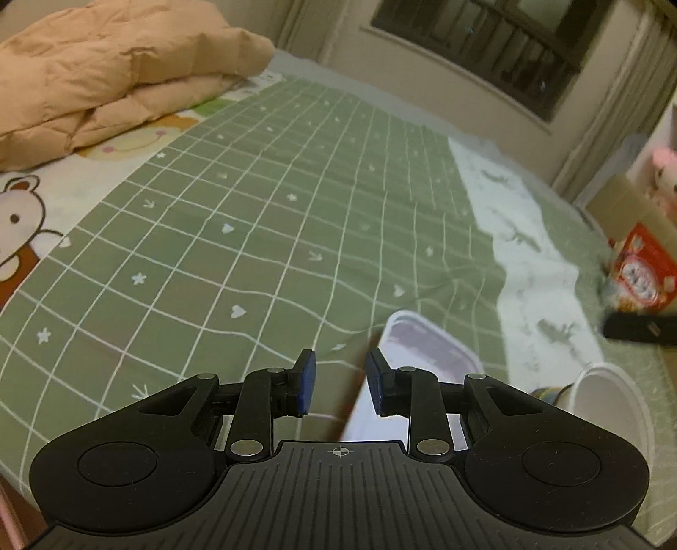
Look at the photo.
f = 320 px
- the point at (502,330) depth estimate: 38 centimetres
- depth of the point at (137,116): 37 centimetres
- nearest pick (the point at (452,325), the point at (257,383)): The point at (257,383)
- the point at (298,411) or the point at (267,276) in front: The point at (298,411)
